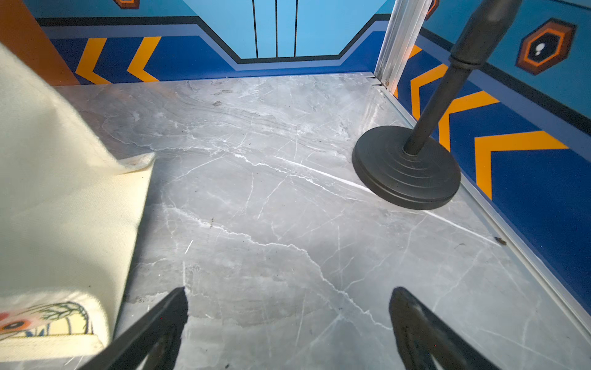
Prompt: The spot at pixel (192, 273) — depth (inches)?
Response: 6.5 inches

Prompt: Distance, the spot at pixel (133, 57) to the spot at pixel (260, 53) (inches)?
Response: 8.7 inches

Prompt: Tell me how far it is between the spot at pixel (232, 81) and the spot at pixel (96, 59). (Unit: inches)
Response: 9.1 inches

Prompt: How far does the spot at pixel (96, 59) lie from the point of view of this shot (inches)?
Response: 13.9 inches

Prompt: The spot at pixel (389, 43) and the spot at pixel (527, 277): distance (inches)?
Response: 15.7 inches

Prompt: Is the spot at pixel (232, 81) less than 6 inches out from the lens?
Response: no

